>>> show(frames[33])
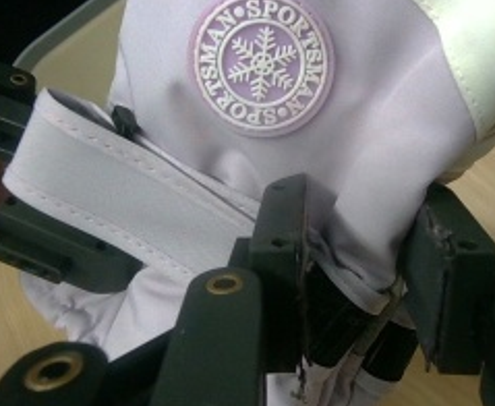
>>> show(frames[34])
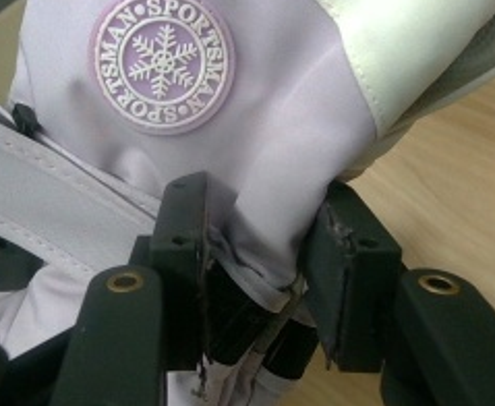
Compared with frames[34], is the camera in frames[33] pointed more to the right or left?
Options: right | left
left
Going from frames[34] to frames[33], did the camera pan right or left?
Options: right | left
left
